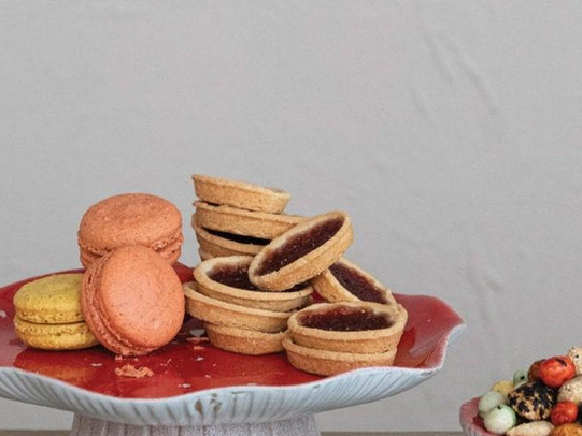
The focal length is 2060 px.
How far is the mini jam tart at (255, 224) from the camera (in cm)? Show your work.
Endpoints: (194, 205), (303, 220)
Actual span: about 5.1 cm
Span in pixels = sqrt((303 - 194)^2 + (220 - 205)^2) = 110 px
Distance from the camera = focal length * actual span / span in pixels = 2060 * 5.1 / 110 = 95.5 cm
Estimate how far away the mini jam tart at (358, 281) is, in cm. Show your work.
Endpoints: (313, 287), (391, 291)
Actual span: about 3.6 cm
Span in pixels = sqrt((391 - 313)^2 + (291 - 287)^2) = 78 px
Distance from the camera = focal length * actual span / span in pixels = 2060 * 3.6 / 78 = 95.1 cm
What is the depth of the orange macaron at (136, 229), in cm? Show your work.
Endpoints: (77, 230), (182, 230)
Actual span: about 4.9 cm
Span in pixels = 182 - 77 = 105 px
Distance from the camera = focal length * actual span / span in pixels = 2060 * 4.9 / 105 = 96.1 cm
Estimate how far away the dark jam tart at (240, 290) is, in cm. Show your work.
Endpoints: (193, 270), (312, 295)
Actual span: about 5.5 cm
Span in pixels = sqrt((312 - 193)^2 + (295 - 270)^2) = 122 px
Distance from the camera = focal length * actual span / span in pixels = 2060 * 5.5 / 122 = 92.9 cm
